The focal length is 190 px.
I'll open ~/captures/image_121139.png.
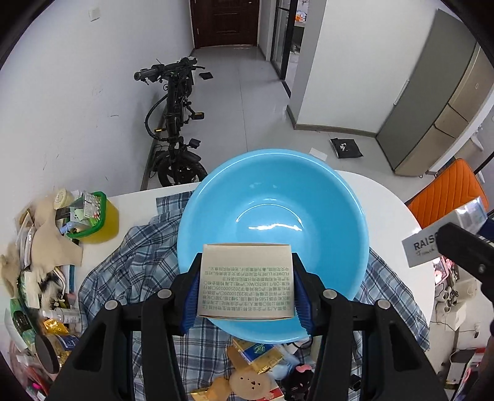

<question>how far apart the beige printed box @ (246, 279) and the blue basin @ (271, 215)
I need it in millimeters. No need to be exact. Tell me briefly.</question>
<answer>~297mm</answer>
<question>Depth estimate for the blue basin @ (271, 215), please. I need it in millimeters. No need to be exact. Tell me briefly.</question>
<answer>About 385mm.</answer>
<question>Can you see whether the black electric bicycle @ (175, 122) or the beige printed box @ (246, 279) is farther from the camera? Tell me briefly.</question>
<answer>I'd go with the black electric bicycle.</answer>
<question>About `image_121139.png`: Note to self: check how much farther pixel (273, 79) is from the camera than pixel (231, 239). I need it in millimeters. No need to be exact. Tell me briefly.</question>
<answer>Depth difference is 1654mm.</answer>
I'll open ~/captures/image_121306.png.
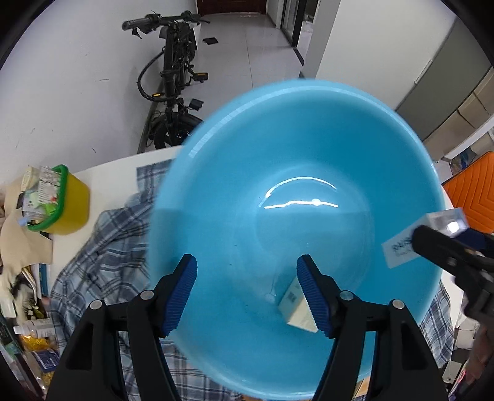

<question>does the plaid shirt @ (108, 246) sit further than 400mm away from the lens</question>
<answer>nope</answer>
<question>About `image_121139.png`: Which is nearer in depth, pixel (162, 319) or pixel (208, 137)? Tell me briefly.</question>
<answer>Pixel (162, 319) is the nearer one.</answer>
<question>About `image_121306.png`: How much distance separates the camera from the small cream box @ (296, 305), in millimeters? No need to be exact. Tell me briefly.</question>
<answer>About 182mm.</answer>
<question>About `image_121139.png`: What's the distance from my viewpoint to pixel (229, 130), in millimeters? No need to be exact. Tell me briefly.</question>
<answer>It's 1549mm away.</answer>
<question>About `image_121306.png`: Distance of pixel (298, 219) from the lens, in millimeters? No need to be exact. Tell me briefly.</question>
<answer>It's roughly 235mm from the lens.</answer>
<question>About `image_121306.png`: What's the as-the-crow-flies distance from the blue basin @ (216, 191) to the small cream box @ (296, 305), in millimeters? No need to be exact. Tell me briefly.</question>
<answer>Straight line: 146mm.</answer>
